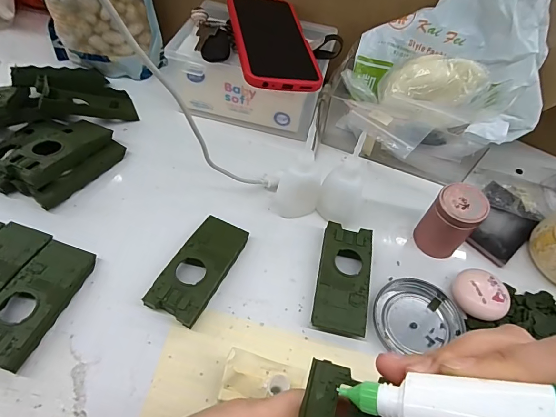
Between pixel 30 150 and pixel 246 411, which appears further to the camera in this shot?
pixel 30 150

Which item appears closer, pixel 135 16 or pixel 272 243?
pixel 272 243

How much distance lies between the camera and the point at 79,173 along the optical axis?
0.388 meters

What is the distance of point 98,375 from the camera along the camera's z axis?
0.288 m

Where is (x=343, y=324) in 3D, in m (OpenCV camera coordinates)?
(0.055, 0.098, 0.318)

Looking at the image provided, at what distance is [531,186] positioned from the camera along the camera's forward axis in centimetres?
45.3

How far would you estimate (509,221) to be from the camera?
41.2 centimetres

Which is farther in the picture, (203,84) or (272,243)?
(203,84)

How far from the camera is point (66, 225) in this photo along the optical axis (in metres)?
0.359

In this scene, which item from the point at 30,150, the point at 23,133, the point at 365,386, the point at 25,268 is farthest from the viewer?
the point at 23,133

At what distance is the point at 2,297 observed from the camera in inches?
11.80

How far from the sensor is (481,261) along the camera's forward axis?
388 mm

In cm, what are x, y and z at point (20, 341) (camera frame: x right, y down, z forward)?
(-19.2, 9.9, 27.9)

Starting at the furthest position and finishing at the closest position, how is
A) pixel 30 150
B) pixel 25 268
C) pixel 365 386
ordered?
pixel 30 150 → pixel 25 268 → pixel 365 386

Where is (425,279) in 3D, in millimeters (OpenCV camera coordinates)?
(143, 68, 363)

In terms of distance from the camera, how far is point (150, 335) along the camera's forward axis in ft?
1.007

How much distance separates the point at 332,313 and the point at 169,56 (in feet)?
1.076

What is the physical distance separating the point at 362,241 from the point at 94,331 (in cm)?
24.8

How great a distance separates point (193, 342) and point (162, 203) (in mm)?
148

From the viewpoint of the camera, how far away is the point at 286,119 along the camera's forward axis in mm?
455

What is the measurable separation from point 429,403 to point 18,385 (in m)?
0.292

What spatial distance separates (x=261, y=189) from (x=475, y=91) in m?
0.243

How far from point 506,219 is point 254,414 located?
0.371m
